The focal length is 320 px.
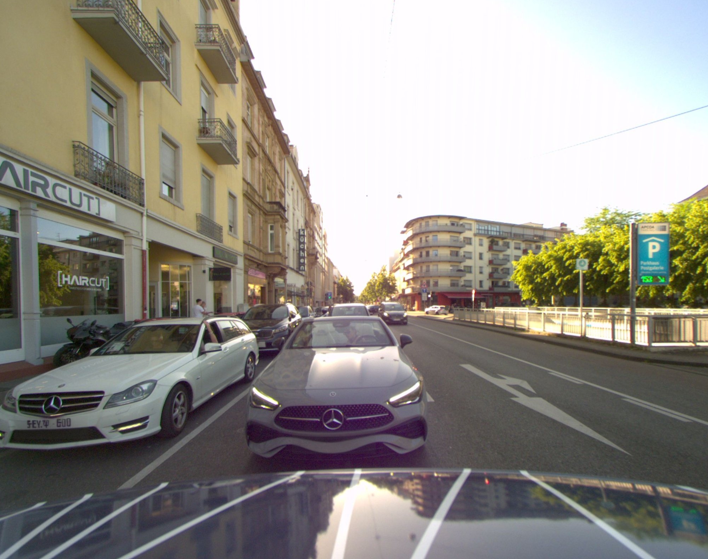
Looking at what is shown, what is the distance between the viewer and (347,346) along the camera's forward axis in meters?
5.01

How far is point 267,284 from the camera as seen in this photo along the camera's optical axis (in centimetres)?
2393

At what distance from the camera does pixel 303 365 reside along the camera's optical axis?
3.90m

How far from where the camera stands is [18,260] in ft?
22.1

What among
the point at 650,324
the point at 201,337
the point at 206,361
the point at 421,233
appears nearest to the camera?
the point at 206,361

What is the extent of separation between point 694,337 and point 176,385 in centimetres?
1331

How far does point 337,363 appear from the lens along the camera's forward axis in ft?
12.7

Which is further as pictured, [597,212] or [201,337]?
[597,212]

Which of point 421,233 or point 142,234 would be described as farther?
point 421,233

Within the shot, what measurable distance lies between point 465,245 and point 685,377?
56781 mm

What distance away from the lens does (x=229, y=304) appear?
18.0 meters

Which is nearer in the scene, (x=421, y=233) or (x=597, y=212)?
(x=597, y=212)

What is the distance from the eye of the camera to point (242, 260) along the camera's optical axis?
63.0 ft

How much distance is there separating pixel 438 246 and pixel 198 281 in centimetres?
5277

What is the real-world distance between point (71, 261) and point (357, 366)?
1250 cm

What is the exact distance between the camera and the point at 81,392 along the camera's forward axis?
348 centimetres

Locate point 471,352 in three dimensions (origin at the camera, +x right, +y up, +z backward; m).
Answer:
(3.94, -2.46, -10.63)

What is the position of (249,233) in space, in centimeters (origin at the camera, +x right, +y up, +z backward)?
(-674, 292, -2120)

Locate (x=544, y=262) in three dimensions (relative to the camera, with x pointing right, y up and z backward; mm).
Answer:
(18446, 1542, -31302)

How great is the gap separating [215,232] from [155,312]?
449 centimetres

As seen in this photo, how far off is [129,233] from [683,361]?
1597 cm

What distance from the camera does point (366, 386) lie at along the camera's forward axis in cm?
311

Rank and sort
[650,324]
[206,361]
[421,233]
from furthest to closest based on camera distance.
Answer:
[421,233] → [650,324] → [206,361]
